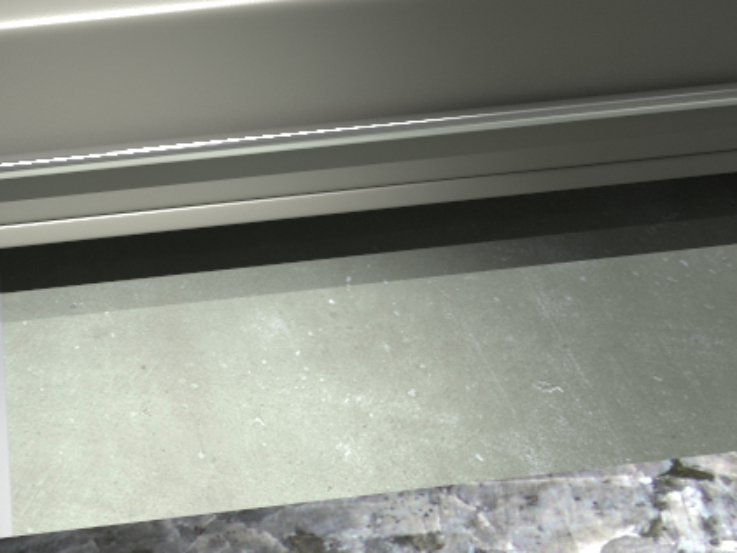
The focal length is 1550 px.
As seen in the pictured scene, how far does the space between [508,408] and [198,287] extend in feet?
2.25

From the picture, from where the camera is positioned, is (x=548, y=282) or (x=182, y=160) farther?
(x=548, y=282)

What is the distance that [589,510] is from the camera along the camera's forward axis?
3.54 feet

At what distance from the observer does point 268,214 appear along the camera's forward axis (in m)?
2.88

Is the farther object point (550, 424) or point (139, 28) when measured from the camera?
point (550, 424)

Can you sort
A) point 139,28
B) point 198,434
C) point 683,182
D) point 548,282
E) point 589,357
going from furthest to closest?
point 683,182, point 548,282, point 589,357, point 198,434, point 139,28

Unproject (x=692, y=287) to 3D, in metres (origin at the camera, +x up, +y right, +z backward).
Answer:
(-0.03, 0.62, -3.08)

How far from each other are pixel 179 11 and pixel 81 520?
830mm

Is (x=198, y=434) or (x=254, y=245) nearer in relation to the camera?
(x=198, y=434)

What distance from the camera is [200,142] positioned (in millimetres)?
2672

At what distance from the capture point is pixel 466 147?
2.86m

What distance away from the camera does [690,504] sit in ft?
3.57

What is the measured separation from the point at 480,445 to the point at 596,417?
0.22m

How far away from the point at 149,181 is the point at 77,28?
378 mm

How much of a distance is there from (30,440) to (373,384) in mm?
622

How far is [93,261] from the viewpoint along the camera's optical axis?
10.3ft

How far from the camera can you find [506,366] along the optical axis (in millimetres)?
2857

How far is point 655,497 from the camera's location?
43.0 inches

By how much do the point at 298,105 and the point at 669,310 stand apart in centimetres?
84

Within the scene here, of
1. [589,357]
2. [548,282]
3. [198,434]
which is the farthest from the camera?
[548,282]

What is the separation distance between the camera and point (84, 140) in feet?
8.70

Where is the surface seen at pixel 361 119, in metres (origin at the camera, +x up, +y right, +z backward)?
(0.27, -0.01, -2.74)

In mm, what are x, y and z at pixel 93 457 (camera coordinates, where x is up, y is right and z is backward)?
(-308, -469, -2614)
